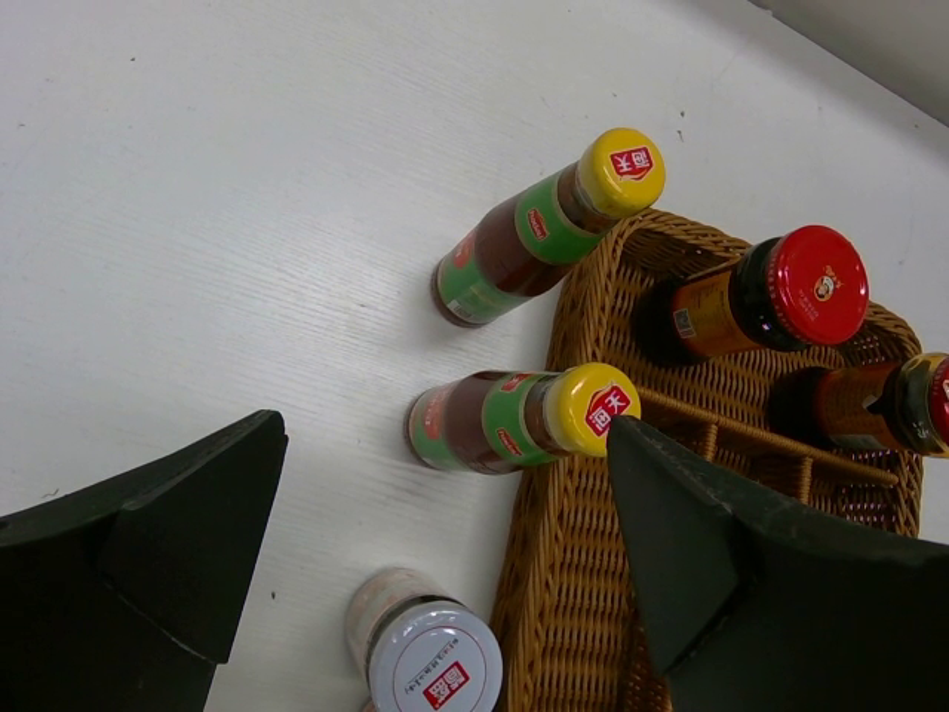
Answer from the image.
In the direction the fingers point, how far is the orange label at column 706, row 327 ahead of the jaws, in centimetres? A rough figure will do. 16 cm.
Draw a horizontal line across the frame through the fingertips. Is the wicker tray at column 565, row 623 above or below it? Below.
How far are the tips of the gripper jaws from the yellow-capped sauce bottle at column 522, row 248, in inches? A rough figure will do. 6 in.
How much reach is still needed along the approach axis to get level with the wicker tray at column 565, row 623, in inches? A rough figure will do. 1 in.
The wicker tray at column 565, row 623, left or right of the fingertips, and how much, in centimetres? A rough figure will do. Right: 7 cm.
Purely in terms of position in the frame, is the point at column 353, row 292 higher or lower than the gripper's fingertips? Higher.
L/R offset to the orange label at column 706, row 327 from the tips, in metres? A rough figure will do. Right: 0.16 m.
